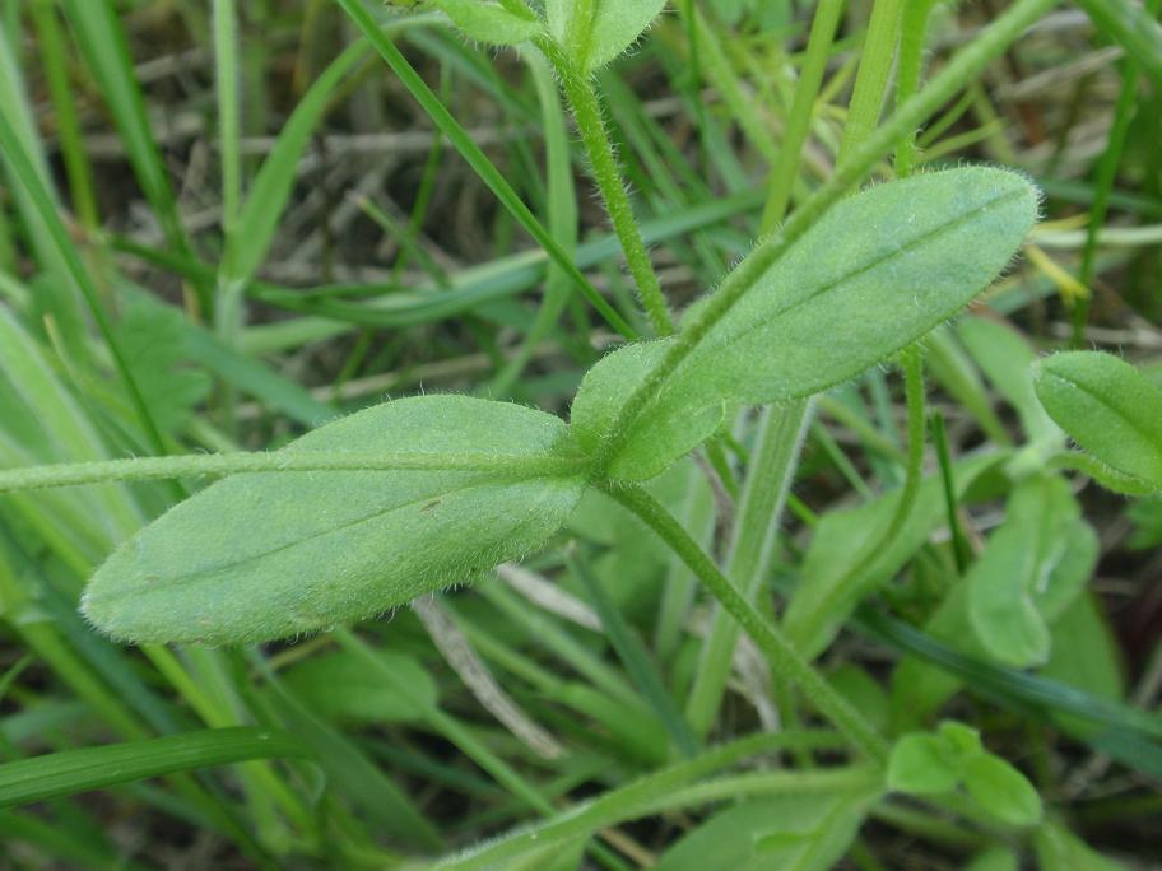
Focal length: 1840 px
<question>How wide is the green leaf at <340, 530> where the fingers would close on it (centimeters)? Tell me briefly.</question>
<answer>I'd estimate 0.9 centimeters.</answer>
<question>Depth of the upright stem at <756, 624> from the viewer (centimeters)? Tell me briefly.</question>
<answer>9.7 centimeters from the camera.</answer>
<question>Actual length of the opposite leaf pair at <537, 455>, please. (Unit: centimeters) Tell me briefly.</question>
<answer>It's 4.6 centimeters long.</answer>
<question>I'd like to know the width of the upright stem at <756, 624>. (Unit: centimeters) Tell me briefly.</question>
<answer>0.1 centimeters</answer>
<question>How long does the green leaf at <340, 530> measure from end to end (centimeters)? Tell me briefly.</question>
<answer>2.3 centimeters or so.</answer>
